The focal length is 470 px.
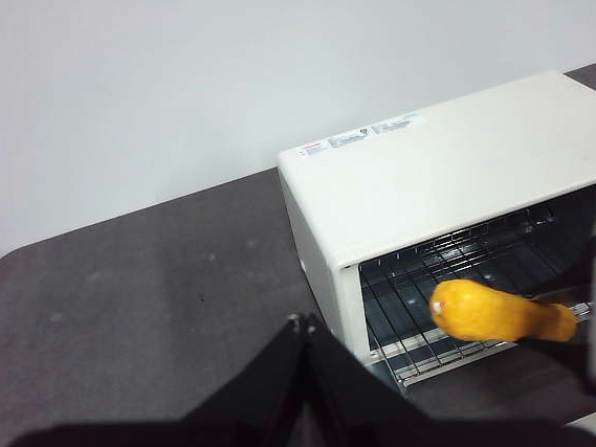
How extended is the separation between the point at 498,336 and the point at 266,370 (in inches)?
9.57

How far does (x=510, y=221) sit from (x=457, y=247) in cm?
8.0

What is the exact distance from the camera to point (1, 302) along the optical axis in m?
0.753

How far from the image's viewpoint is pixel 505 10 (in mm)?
853

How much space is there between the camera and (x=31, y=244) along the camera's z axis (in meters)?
0.864

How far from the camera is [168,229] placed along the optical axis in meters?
0.821

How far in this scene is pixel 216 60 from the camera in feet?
2.526

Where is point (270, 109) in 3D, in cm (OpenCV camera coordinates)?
(-4.8, -20.1, 84.3)

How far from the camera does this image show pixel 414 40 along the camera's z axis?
0.838m

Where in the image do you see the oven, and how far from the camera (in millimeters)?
(454, 171), 452 millimeters

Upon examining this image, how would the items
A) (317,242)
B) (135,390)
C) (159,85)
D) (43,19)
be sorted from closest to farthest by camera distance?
(317,242) < (135,390) < (43,19) < (159,85)

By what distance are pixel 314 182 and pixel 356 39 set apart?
431mm

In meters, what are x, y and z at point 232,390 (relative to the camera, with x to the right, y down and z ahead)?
(-0.012, 0.031, 0.087)

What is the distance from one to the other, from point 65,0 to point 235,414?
0.751 meters

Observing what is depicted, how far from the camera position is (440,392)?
503 mm

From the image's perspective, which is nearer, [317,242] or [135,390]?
[317,242]

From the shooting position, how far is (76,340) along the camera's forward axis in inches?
25.89

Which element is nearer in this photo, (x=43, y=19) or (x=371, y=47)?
(x=43, y=19)

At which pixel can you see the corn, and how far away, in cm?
[495,312], 28.5 cm
